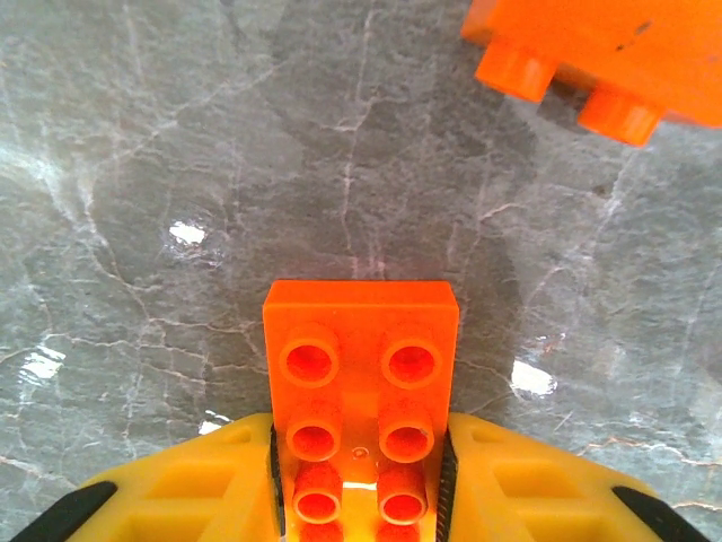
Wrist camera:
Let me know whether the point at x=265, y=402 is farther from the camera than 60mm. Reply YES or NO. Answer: YES
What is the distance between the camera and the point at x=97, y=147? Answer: around 7.0cm
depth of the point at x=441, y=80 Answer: around 6.6cm
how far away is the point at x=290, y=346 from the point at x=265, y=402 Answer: around 2.7cm
